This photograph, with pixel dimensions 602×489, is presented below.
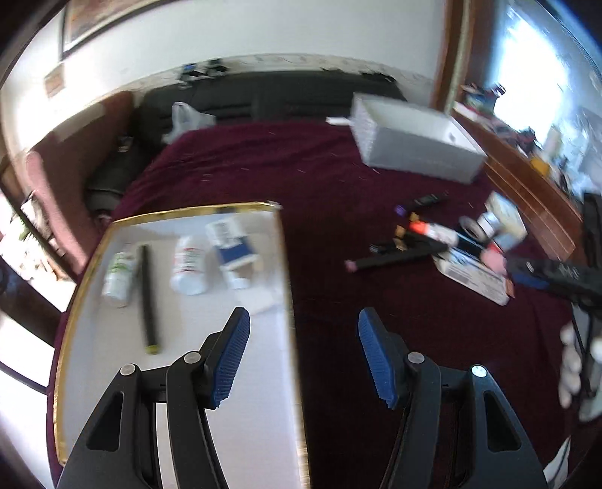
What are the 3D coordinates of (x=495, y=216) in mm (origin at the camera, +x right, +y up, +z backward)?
(359, 70, -311)

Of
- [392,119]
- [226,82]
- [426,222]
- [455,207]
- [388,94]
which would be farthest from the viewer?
[388,94]

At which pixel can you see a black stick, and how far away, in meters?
(149,297), 0.201 meters

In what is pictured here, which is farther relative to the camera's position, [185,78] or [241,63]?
[241,63]

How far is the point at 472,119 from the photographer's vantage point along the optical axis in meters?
0.878

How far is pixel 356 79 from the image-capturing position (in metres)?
1.142

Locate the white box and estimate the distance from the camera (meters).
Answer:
(418, 139), 0.357 meters

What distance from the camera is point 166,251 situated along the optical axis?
255 mm

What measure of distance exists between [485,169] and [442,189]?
0.881m

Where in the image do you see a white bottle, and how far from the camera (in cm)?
[188, 269], 20.5 cm

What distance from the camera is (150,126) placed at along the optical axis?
105.3 cm

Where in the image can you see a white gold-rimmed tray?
(263, 394)

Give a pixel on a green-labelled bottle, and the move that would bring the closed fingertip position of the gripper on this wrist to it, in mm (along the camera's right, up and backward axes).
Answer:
[119, 274], offset (-200, 14, -64)

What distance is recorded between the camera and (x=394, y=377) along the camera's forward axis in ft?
0.217

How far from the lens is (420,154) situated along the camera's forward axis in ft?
1.266

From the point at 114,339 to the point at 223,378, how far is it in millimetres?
202

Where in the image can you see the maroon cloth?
(330,300)

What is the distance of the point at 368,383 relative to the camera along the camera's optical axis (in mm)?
175

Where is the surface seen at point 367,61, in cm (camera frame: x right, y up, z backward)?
(46.3, 137.3, -116.1)

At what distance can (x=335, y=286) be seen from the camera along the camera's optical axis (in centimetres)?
24.3

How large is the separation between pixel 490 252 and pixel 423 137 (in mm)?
243

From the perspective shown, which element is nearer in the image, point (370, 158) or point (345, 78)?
point (370, 158)

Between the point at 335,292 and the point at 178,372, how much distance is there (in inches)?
7.57
